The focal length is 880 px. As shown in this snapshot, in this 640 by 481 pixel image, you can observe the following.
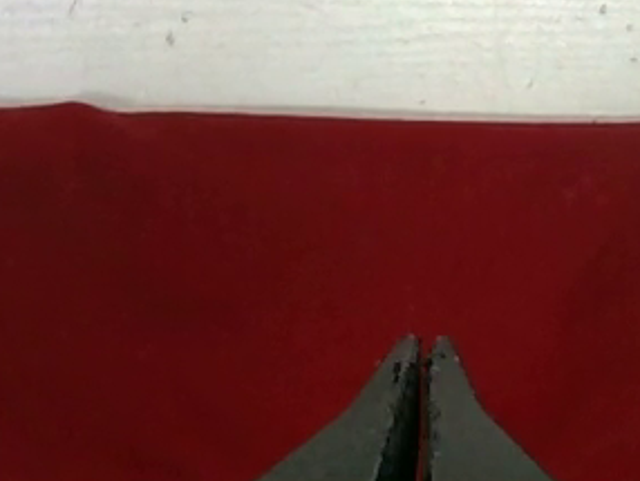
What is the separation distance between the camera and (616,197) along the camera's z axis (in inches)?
9.11

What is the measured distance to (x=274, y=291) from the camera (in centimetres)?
23.8

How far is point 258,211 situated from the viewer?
237 mm

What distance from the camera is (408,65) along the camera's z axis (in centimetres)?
24.1

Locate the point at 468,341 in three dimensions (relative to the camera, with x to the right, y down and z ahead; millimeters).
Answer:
(41, 28, 235)

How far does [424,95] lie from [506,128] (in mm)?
25

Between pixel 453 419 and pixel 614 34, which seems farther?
pixel 614 34

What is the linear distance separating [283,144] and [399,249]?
0.04m

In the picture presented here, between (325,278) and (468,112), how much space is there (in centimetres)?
6.1

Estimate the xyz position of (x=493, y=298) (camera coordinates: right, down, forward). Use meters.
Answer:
(0.047, 0.016, 0.232)

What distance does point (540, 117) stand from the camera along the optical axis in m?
0.24

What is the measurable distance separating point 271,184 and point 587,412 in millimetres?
111

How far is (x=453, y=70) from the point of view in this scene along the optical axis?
24.1 centimetres

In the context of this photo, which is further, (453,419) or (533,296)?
(533,296)

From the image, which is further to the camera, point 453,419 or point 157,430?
point 157,430

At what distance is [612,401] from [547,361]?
0.083ft

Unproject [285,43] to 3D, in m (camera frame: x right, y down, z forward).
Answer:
(-0.009, -0.053, 0.242)

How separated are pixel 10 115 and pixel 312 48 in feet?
0.26

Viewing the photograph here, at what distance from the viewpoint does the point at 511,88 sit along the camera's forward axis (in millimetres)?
241

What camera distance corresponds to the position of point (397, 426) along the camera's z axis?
0.351 feet

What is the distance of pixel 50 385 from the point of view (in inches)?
9.54
